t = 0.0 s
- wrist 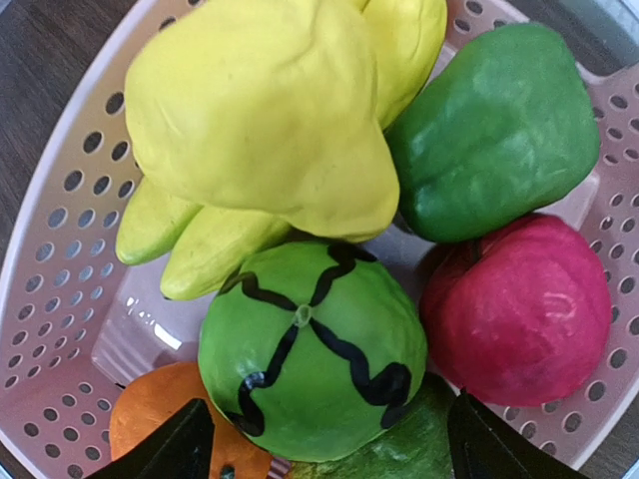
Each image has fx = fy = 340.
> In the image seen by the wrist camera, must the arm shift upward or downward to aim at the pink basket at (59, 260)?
up
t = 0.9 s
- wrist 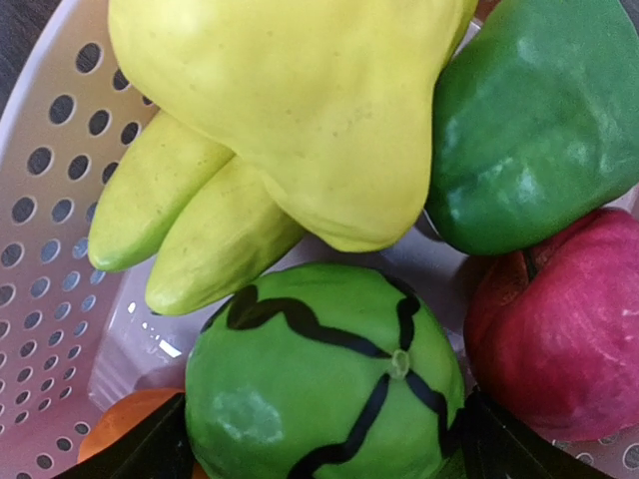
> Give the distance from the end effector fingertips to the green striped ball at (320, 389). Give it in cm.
3.6 cm
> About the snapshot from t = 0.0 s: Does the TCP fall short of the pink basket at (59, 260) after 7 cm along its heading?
no
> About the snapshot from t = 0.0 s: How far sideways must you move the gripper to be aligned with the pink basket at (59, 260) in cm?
left by 10.5 cm
